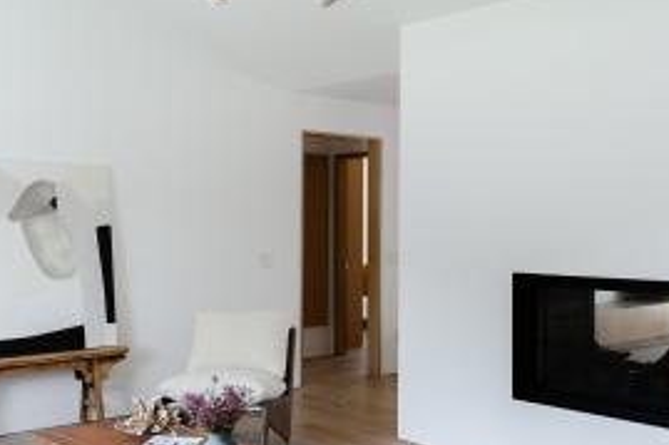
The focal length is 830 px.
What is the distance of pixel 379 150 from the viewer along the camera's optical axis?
725 cm

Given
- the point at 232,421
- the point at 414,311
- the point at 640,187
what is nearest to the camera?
the point at 232,421

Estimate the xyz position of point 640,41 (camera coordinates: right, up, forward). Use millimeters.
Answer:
(1425, 849, 3926)

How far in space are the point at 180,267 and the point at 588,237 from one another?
308cm

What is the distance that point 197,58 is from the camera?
6138 mm

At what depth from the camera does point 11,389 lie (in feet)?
17.1

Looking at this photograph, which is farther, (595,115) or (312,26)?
(312,26)

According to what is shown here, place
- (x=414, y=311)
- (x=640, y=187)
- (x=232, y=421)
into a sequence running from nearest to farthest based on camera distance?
(x=232, y=421) < (x=640, y=187) < (x=414, y=311)

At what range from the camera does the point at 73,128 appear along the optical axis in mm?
5490

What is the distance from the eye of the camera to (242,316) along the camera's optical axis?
5.39m

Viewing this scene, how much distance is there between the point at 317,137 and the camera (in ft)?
24.7

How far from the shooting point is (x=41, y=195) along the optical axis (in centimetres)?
527

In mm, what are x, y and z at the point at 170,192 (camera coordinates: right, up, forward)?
(-1206, 218, 5998)

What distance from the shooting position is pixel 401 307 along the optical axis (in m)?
5.12

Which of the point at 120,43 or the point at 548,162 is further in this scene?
the point at 120,43

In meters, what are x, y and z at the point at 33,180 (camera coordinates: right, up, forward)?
(-1.94, 0.27, 5.24)

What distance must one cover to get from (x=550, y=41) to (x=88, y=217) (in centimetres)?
314

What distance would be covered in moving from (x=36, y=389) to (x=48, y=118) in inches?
70.0

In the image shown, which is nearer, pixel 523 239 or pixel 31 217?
pixel 523 239

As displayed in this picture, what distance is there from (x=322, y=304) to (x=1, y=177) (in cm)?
396

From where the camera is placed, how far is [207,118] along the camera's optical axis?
620 cm

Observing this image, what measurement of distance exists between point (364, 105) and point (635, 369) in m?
3.82

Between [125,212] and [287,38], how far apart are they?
1.65 meters
